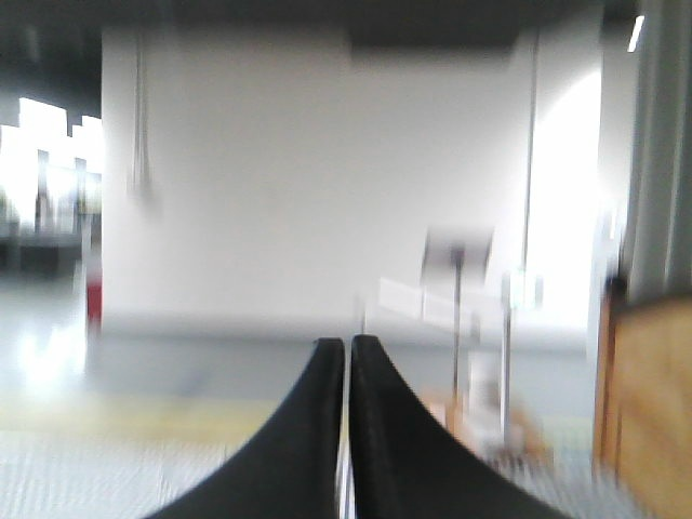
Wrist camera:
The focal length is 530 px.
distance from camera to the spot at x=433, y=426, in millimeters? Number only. 80
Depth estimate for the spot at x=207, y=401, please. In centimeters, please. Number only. 332.5
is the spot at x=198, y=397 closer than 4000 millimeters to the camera Yep
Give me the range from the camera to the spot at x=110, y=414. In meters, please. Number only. 3.120
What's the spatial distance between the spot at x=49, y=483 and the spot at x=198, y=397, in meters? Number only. 2.024
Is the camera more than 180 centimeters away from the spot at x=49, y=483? Nope
